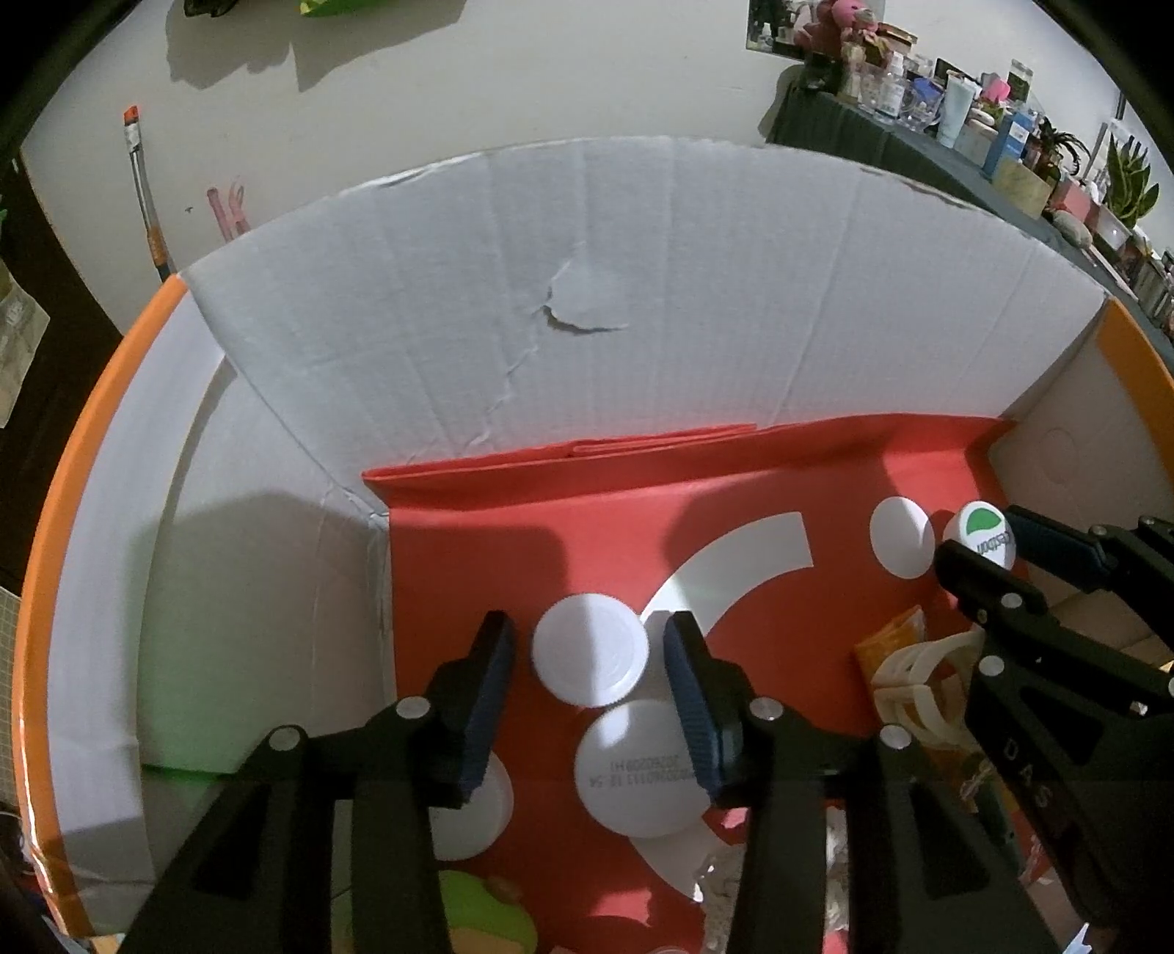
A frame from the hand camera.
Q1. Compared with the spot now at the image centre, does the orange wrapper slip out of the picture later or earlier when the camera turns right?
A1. later

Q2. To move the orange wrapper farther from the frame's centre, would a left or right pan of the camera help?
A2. left

